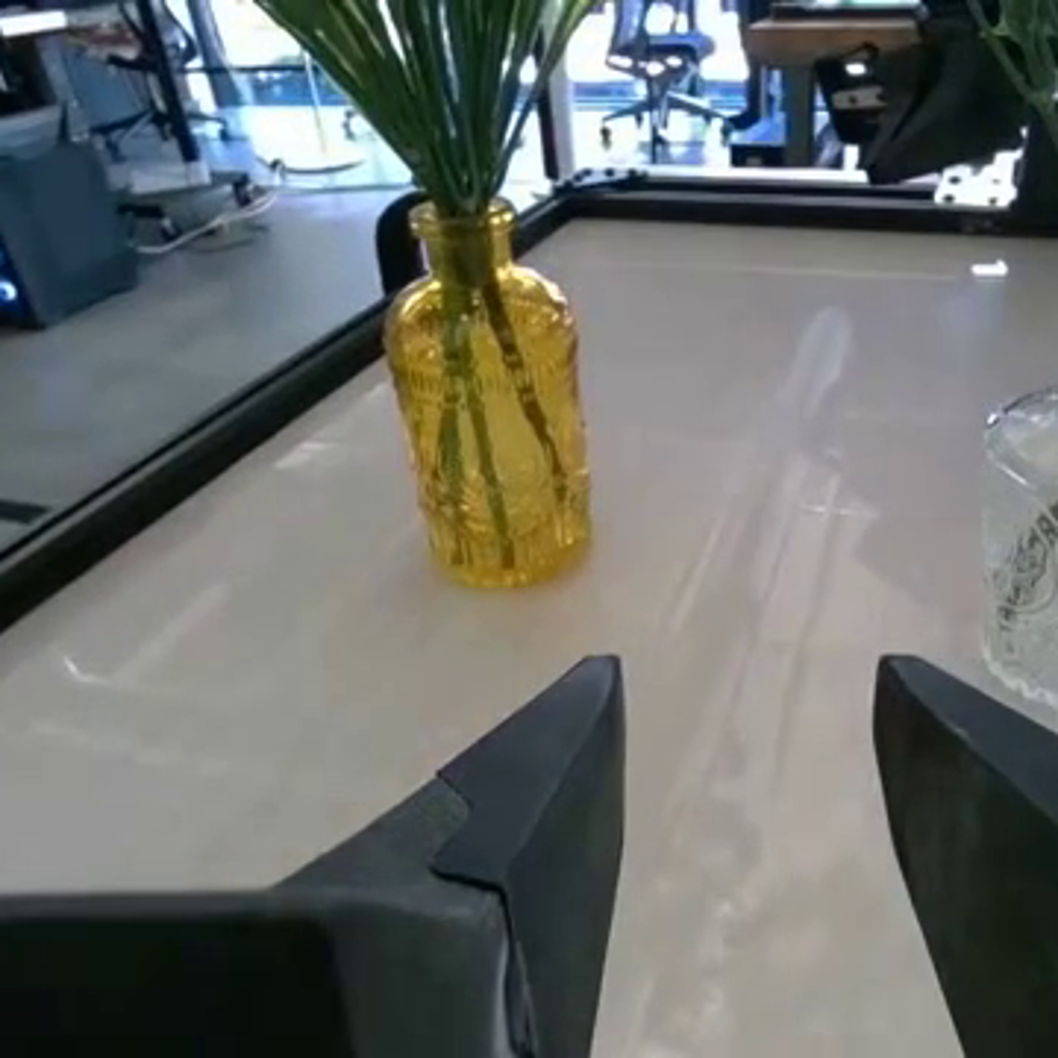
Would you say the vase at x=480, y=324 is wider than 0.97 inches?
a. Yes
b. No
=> a
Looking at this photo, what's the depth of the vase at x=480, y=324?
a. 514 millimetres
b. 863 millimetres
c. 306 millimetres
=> c
